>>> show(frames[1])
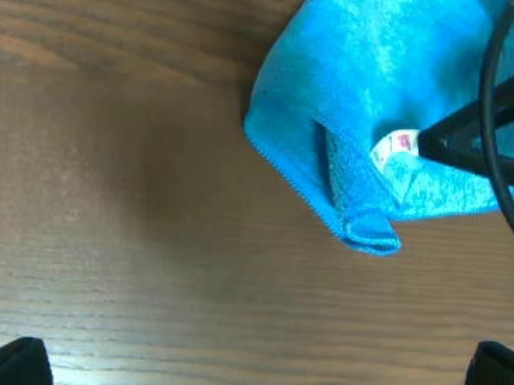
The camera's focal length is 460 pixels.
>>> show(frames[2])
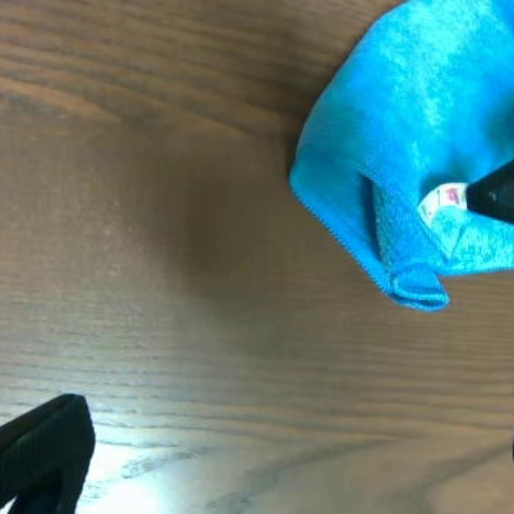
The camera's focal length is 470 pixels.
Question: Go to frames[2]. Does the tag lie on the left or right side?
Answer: Right.

